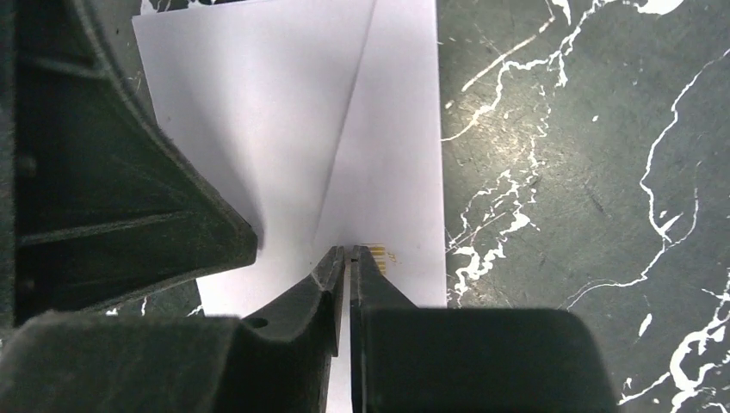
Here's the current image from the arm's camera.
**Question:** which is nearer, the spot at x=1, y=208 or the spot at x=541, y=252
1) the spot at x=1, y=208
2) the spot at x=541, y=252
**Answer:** 1

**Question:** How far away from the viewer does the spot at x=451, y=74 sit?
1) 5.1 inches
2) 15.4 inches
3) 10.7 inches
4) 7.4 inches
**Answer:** 1

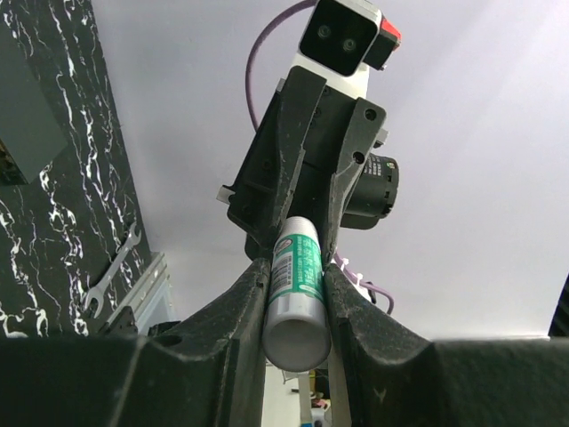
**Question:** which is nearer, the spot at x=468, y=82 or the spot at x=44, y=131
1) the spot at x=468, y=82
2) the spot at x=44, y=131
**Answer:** 2

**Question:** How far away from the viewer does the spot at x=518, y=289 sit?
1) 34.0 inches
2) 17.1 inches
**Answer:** 1

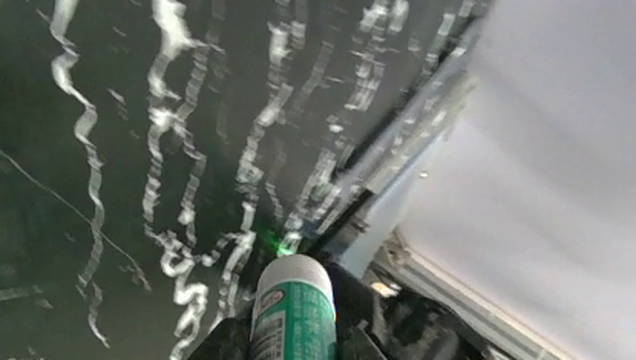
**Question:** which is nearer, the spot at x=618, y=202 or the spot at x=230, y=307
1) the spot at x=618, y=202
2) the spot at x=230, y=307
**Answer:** 2

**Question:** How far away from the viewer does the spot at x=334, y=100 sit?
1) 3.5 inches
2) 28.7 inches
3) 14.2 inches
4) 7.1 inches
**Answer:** 3

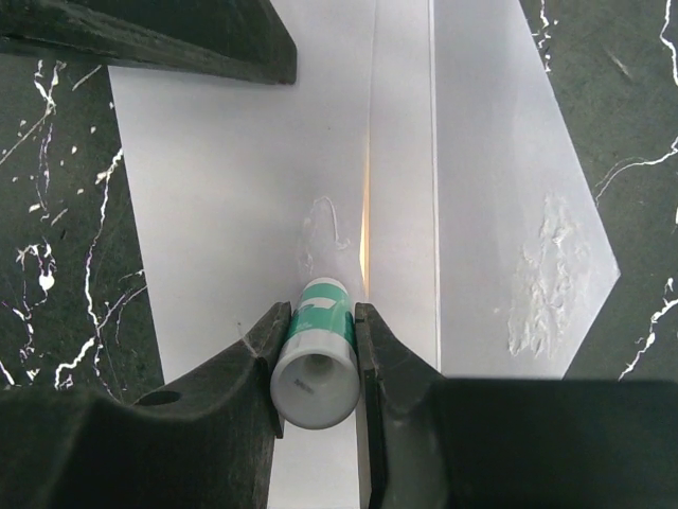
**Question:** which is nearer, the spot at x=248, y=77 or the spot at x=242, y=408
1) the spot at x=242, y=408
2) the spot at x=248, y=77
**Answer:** 1

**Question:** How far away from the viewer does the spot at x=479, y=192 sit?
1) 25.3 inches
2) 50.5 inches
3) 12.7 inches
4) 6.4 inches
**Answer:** 4

